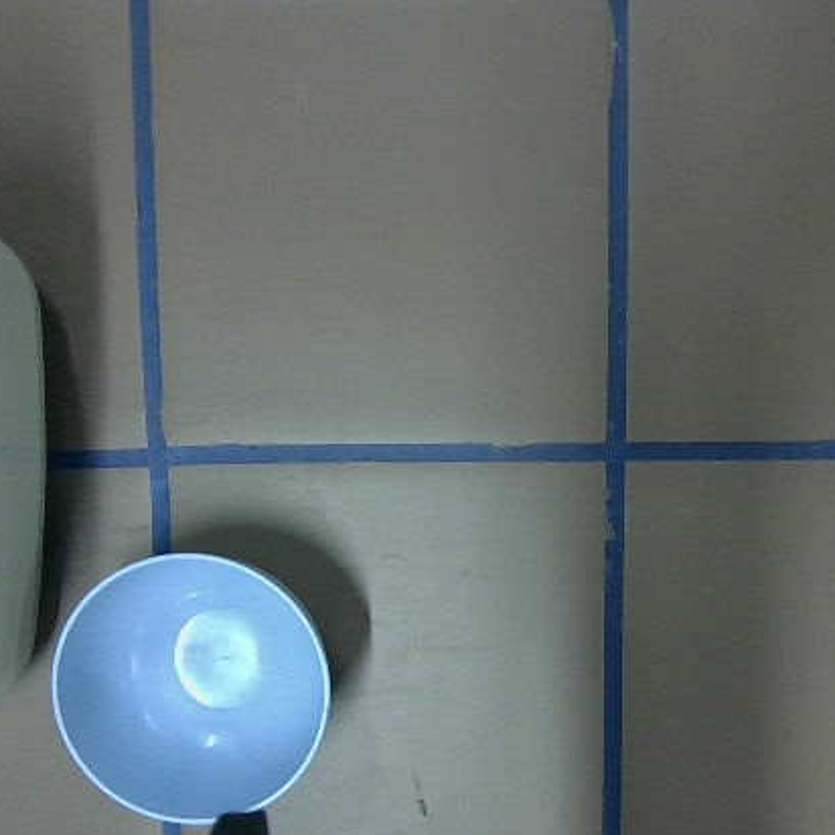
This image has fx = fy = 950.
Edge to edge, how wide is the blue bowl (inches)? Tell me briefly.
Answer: The real width of the blue bowl is roughly 5.4in.
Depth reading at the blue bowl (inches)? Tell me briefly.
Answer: Seen from the camera, the blue bowl lies at a depth of 20.1in.
